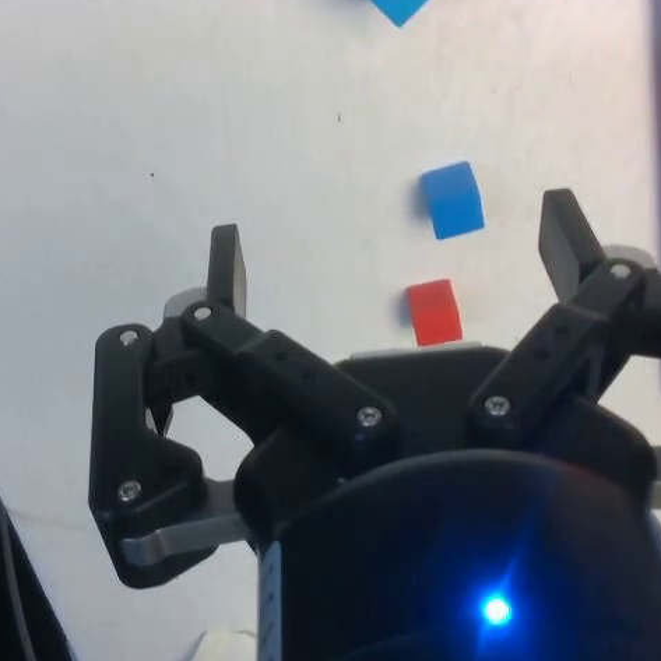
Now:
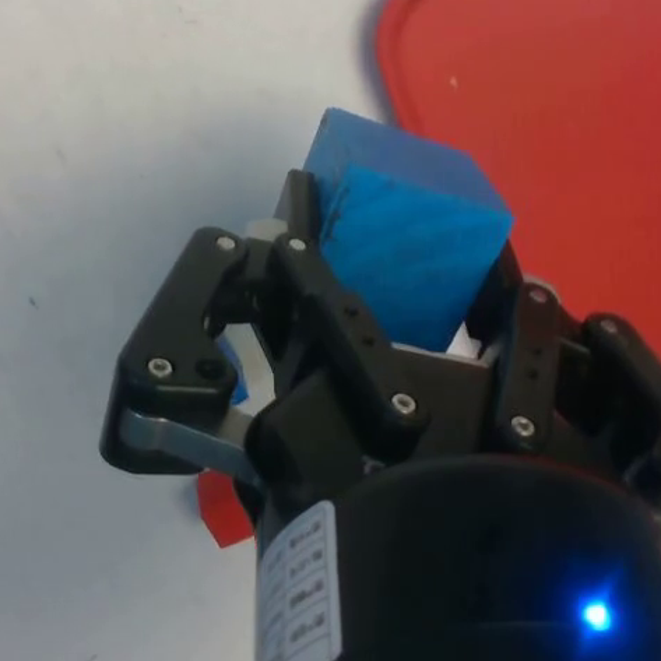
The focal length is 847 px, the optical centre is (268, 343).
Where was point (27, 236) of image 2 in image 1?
[354, 72]
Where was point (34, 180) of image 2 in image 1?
[376, 29]
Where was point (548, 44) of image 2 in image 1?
out of view
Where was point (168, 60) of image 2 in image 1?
out of view
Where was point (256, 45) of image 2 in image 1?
out of view
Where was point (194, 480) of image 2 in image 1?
[405, 295]
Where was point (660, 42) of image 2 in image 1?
out of view
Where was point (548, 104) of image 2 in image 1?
out of view
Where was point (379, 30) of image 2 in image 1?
out of view
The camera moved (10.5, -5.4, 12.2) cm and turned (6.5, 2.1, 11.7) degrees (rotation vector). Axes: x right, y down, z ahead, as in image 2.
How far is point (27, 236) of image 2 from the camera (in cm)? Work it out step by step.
Same point in image 1: (354, 72)
Lens distortion: small
Corrected for the turn = (354, 72) rotated by (-6.5, -2.1, -11.7) degrees = (276, 166)
Disparity in x = 276 − 27 = 249 px
Pixels from centre = 276 − 268 = 8 px
Depth = (focal length × move right − pixels from centre × move ahead) ÷ disparity = (847 × 10.5 − 8 × 12.2) ÷ 249 = (8893.5 − 97.6) ÷ 249 = 8795.9 ÷ 249 = 35.3 cm
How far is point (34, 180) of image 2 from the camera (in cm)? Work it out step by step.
Same point in image 1: (376, 29)
Lens distortion: small
Corrected for the turn = (376, 29) rotated by (-6.5, -2.1, -11.7) degrees = (288, 123)
Disparity in x = 288 − 34 = 254 px
Pixels from centre = 288 − 268 = 20 px
Depth = (focal length × move right − pixels from centre × move ahead) ÷ disparity = (847 × 10.5 − 20 × 12.2) ÷ 254 = (8893.5 − 244) ÷ 254 = 8649.5 ÷ 254 = 34.1 cm
